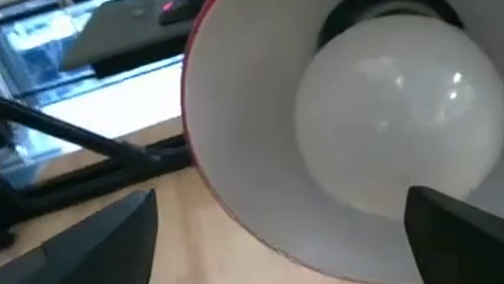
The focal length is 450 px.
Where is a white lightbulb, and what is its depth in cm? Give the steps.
Pixel: (399, 121)
Edges: (326, 191), (473, 43)
Size in the image = sqrt((473 - 326)^2 + (191 - 43)^2) = 209 px
Actual size: about 6.1 cm
Distance = focal length * actual size / size in the image = 450 * 6.1 / 209 = 13.1 cm
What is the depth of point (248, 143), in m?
0.16
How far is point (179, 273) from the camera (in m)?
0.47
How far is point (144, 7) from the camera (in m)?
1.14
